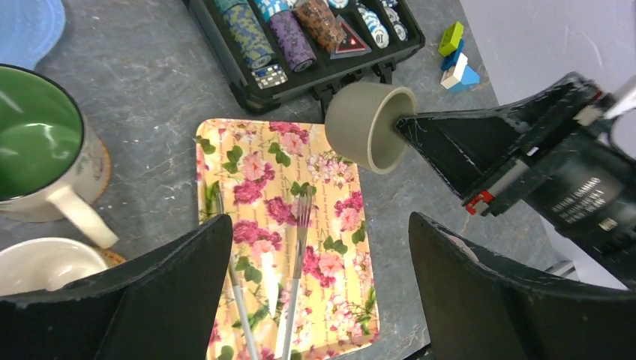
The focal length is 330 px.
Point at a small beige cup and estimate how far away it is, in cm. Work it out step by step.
Pixel: (367, 105)
Opposite edges: (360, 165), (376, 83)
Apparent size = √((376 - 360)² + (165 - 83)²) = 84 px
True size ≈ 5.9 cm
Distance = focal length × true size / apparent size = 330 × 5.9 / 84 = 23.2 cm
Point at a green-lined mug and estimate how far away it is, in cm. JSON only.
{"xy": [54, 155], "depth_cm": 31.4}
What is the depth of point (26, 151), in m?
0.303
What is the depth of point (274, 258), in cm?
39.2
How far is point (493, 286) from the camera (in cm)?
7.6
